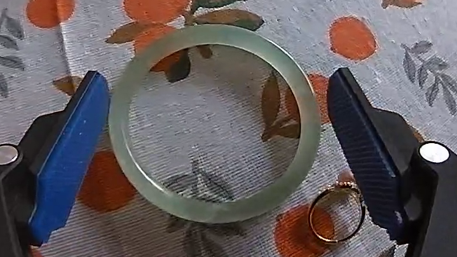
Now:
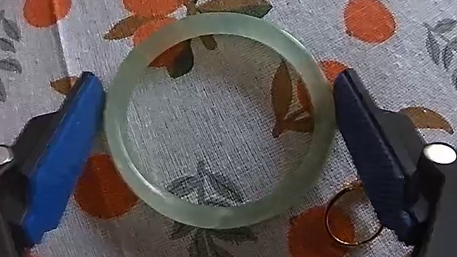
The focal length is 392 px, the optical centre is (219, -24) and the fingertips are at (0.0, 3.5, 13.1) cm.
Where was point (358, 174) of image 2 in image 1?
[342, 176]
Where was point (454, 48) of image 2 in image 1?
[428, 68]
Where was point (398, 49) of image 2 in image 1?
[378, 67]
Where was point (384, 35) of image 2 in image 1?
[365, 53]
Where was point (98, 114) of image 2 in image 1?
[104, 114]
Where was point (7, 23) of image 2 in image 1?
[10, 21]
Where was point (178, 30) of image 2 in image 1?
[177, 38]
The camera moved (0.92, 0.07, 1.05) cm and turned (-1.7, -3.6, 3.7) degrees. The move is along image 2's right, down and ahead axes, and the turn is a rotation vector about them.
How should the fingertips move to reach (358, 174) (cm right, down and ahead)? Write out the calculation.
Same point in image 1: (342, 176)
Lens distortion: large, but it has little effect on this depth
With the camera's turn undone = (342, 176) rotated by (1.7, 3.6, -3.7) degrees = (380, 157)
Parallax in x = 380 − 358 = 22 px
Pixels from centre = 380 − 219 = 161 px
Depth = (focal length × move right − pixels from centre × move ahead) ÷ parallax = (392 × 0.92 − 161 × 1.05) ÷ 22 = (360.64 − 169.05) ÷ 22 = 191.59 ÷ 22 = 8.7 cm
Right of the camera ≈ 3.6 cm
Down from the camera ≈ 5.1 cm
Offset = (right, down, depth) − fingertips = (3.6, 5.1, 8.7) − (0.0, 3.5, 13.1) = (3.6, 1.6, -4.4) cm
Between the fingers? maybe
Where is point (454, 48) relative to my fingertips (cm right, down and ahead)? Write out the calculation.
Same point in image 1: (428, 68)
Lens distortion: too large to triangulate
Depth ≈ 13.2 cm
Right of the camera ≈ 9.2 cm
Down from the camera ≈ 2.8 cm
Offset = (right, down, depth) − fingertips = (9.2, 2.8, 13.2) − (0.0, 3.5, 13.1) = (9.2, -0.7, 0.1) cm
Between the fingers? no
